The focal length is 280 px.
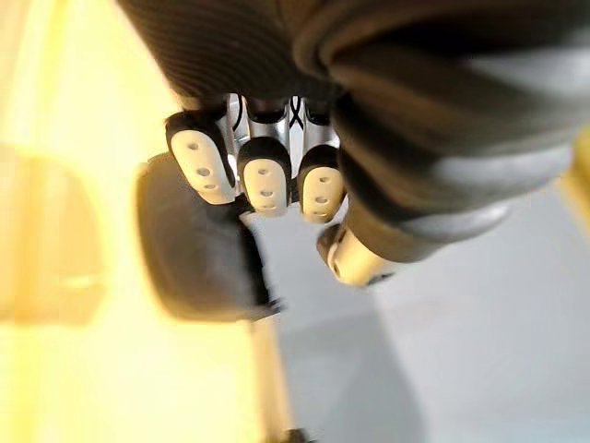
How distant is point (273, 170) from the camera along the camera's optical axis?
0.108m

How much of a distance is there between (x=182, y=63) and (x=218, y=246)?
0.615ft

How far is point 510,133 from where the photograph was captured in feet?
0.155

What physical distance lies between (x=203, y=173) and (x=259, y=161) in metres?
0.023

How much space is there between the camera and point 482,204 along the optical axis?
0.199ft

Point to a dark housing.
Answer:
(198, 249)

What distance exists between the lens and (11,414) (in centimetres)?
7.2

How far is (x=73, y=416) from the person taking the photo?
9.0 cm

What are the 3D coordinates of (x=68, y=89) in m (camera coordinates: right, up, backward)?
(-0.105, 0.063, -0.123)

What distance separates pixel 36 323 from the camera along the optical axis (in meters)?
0.085

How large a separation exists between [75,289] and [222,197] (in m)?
0.064

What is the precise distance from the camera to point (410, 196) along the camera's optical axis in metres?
0.060

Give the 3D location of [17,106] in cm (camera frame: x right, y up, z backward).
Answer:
(-10.3, 4.4, -9.8)

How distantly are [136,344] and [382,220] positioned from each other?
12.7cm

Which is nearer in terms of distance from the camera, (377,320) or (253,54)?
(253,54)

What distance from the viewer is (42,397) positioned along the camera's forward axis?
0.082 meters

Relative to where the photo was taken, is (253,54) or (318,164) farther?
(318,164)

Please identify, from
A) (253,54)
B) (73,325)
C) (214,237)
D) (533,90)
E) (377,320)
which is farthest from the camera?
(377,320)
